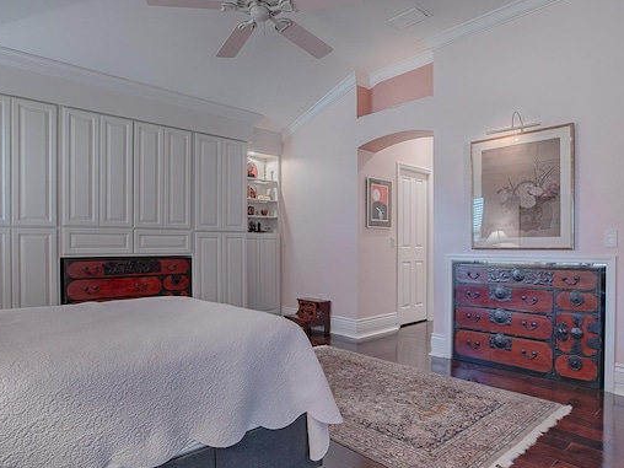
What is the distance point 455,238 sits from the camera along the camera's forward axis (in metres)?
3.79

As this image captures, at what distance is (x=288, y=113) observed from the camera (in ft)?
17.9

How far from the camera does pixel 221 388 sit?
1486 millimetres

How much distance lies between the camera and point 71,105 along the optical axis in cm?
410

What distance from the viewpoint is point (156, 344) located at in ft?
4.88

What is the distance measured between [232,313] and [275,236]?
153 inches

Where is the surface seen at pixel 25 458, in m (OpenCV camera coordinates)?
(-0.78, 0.61, 1.11)

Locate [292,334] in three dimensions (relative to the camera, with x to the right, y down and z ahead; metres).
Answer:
(-0.08, 0.44, 1.75)

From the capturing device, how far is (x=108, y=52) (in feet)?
12.9

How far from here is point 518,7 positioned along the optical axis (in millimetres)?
3388

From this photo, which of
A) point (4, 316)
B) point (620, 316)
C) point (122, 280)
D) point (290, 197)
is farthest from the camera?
point (290, 197)

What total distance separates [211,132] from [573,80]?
3.76m

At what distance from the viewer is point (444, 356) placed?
3.76 metres

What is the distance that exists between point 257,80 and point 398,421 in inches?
152

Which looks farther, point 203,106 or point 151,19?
point 203,106

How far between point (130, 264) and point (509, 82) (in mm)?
4105

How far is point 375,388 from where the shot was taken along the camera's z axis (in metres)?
2.87

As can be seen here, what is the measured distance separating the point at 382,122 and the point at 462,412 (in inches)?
123

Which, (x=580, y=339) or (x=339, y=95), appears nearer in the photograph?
(x=580, y=339)

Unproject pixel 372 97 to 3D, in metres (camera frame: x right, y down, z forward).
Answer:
(0.75, -1.65, 4.91)

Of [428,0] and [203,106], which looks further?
[203,106]

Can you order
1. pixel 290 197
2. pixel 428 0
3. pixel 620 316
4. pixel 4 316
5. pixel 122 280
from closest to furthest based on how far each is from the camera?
pixel 4 316 → pixel 620 316 → pixel 428 0 → pixel 122 280 → pixel 290 197

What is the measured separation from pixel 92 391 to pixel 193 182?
12.5 feet
